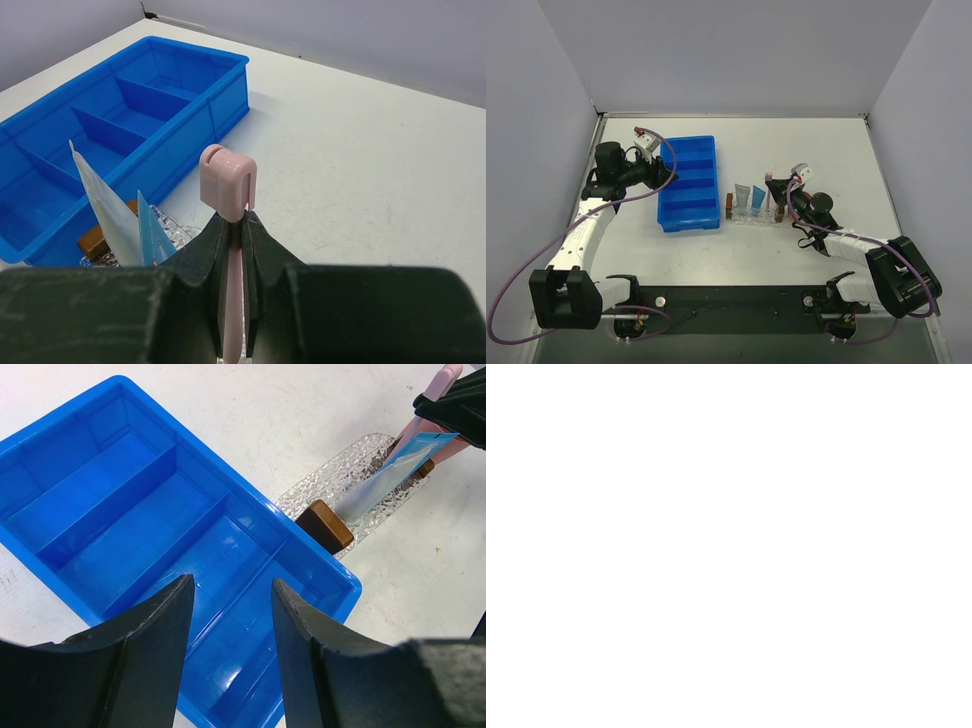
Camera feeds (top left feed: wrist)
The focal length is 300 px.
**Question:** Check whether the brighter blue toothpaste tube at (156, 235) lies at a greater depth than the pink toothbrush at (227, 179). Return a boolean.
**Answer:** True

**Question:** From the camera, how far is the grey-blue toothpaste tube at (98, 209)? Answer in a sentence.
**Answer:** It's about 16.1 cm away.

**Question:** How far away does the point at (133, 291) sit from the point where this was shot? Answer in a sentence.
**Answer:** Its depth is about 3.2 cm.

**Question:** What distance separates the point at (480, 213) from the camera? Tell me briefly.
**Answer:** 31.3 cm, roughly.

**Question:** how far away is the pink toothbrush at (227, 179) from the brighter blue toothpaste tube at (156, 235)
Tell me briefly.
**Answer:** Close to 5.6 cm.

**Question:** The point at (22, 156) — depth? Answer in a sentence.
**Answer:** I'd estimate 37.8 cm.

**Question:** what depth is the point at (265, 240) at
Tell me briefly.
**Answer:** 10.3 cm from the camera.

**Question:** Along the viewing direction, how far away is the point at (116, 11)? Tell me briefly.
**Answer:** About 75.0 cm.

